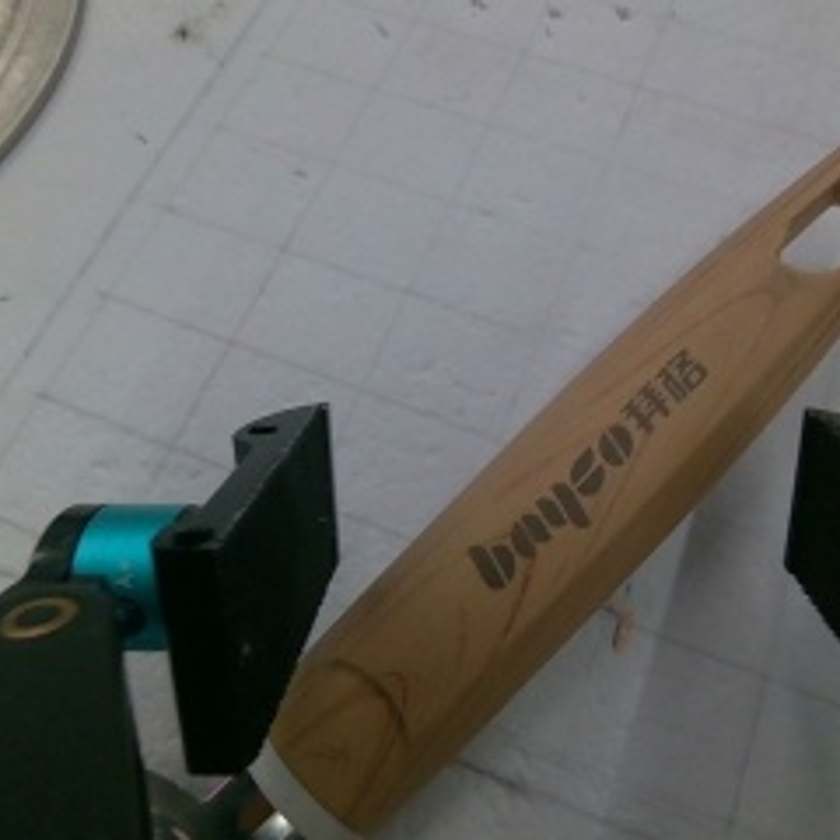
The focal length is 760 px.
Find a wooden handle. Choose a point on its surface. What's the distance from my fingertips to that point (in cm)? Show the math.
Where the fingertips would meet: pixel (555, 470), depth: about 11.4 cm
Wooden handle: pixel (607, 481), depth: about 9.7 cm
Forward = object depth - fingertip depth = 9.7 - 11.4 = -1.7 cm
Right of the fingertips: about 0.5 cm
Down from the fingertips: about 0.0 cm
Straight-line distance = sqrt(forward^2 + right^2 + down^2) = sqrt((-1.7)^2 + 0.5^2 + 0.0^2) = 1.8 cm
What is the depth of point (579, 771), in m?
0.104
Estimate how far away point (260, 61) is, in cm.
15.1
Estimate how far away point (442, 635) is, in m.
0.091
